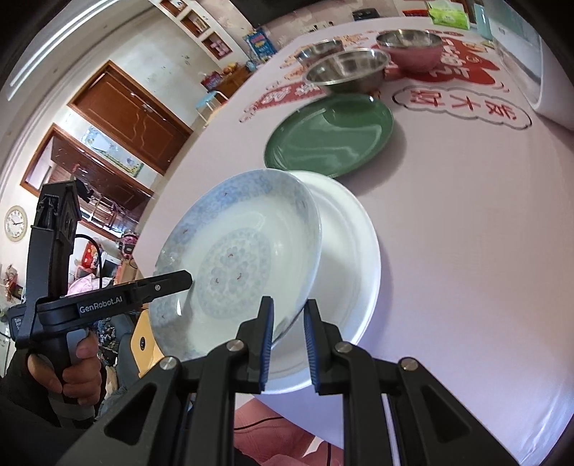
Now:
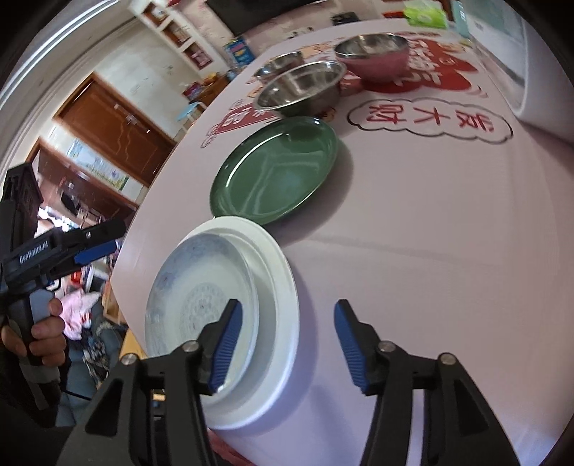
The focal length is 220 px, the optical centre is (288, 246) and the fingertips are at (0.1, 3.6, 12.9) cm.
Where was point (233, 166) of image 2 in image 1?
[288, 131]
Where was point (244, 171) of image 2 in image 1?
[298, 137]
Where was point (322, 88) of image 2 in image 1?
[367, 72]
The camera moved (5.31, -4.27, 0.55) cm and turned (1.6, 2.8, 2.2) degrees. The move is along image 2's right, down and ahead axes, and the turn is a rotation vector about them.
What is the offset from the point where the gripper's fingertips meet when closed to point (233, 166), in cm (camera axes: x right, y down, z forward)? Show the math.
In image 1: (288, 131)
Lens distortion: too large to triangulate
Depth ≈ 29.1 cm
Right of the camera ≈ -7.7 cm
Down from the camera ≈ -11.5 cm
From the fingertips = (right, down, depth) − fingertips = (-7.7, -11.5, 29.1) − (0.1, 3.6, 12.9) = (-7.8, -15.1, 16.2) cm
Between the fingers? no
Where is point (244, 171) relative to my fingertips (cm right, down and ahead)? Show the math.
In image 1: (298, 137)
Lens distortion: too large to triangulate
Depth ≈ 28.1 cm
Right of the camera ≈ -5.9 cm
Down from the camera ≈ -10.3 cm
From the fingertips = (right, down, depth) − fingertips = (-5.9, -10.3, 28.1) − (0.1, 3.6, 12.9) = (-6.0, -13.9, 15.2) cm
Between the fingers? no
